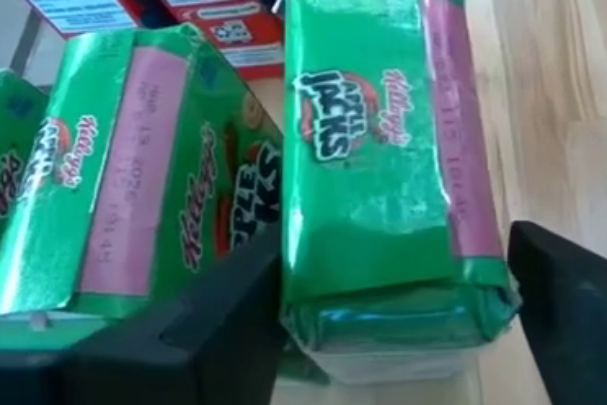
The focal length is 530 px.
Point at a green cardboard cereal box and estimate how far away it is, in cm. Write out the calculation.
Location: (398, 298)
Endpoints: (284, 193), (486, 175)
Size in pixels = √((486 − 284)² + (193 − 175)²) = 203 px
True size ≈ 3.5 cm
Depth = focal length × true size ÷ size in pixels = 530 × 3.5 ÷ 203 = 9.1 cm
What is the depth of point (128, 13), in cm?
21.4
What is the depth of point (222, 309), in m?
0.068
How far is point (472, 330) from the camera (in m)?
0.085
